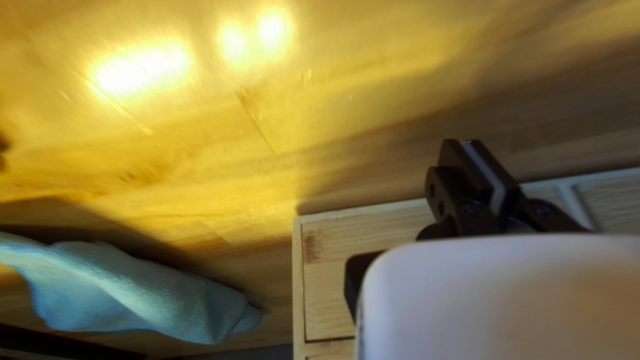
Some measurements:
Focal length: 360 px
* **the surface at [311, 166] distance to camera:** 194 mm.
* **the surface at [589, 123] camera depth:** 177 mm.
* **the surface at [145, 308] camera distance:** 260 mm.
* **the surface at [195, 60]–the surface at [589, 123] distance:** 190 mm.
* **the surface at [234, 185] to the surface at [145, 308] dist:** 133 mm.
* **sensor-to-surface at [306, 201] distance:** 223 mm.
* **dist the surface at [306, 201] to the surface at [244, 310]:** 184 mm.
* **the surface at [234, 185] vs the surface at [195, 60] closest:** The surface at [195, 60].
